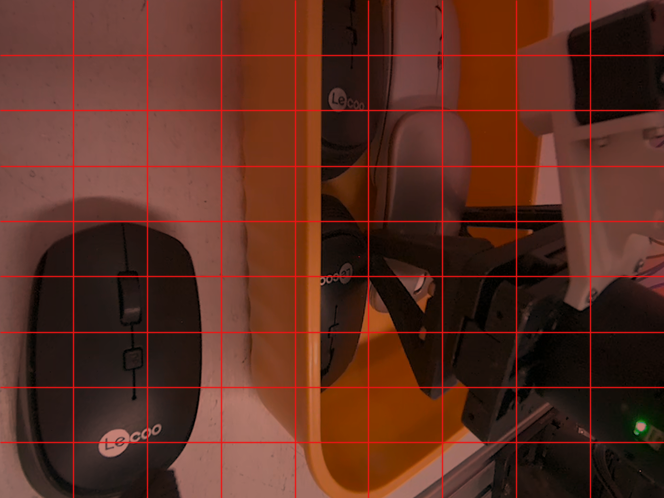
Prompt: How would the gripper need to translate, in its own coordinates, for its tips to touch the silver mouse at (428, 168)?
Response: The silver mouse at (428, 168) is 0.047m right, 0.010m up and 0.168m forward.

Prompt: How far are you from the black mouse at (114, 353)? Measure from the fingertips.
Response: About 0.095m.

